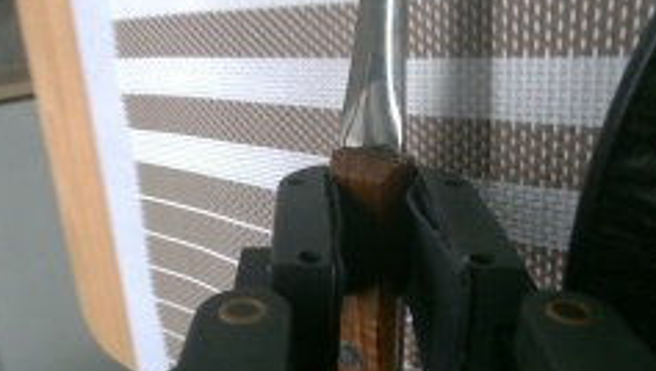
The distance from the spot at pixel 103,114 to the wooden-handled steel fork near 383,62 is 14 centimeters.
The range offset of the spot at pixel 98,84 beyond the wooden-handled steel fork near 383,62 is 11 centimeters.
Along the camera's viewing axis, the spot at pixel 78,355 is 124 centimeters out.
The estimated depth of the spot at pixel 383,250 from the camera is 9 centimeters.
